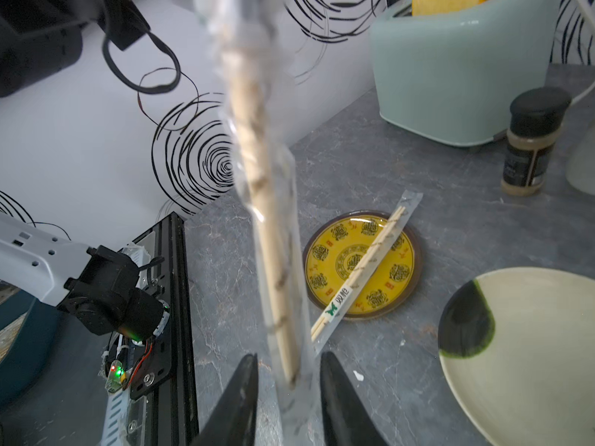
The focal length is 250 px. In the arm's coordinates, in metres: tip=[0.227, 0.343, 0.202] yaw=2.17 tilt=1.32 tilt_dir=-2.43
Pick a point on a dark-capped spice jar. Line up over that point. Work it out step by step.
Dark-capped spice jar: pixel (529, 142)
Spot straight below the gripper: below the image
Offset right in the image ≈ 0.212 m
Offset up in the image ≈ 0.195 m
Image right, in the arm's axes = (cos(yaw), sin(yaw)) = (cos(2.17), sin(2.17)) = (-0.564, 0.826)
Image up, in the arm's axes = (-sin(yaw), cos(yaw)) = (-0.826, -0.564)
Move = offset right × image right + offset up × image up = 0.212 × (-0.564, 0.826) + 0.195 × (-0.826, -0.564) = (-0.281, 0.065) m
Target = tip + move = (0.227, 0.343) + (-0.281, 0.065) = (-0.054, 0.408) m
Length of the move = √((-0.281)² + 0.065²) = 0.288 m
Already lined up (within 0.02 m)? 0.288 ≥ 0.02, so no
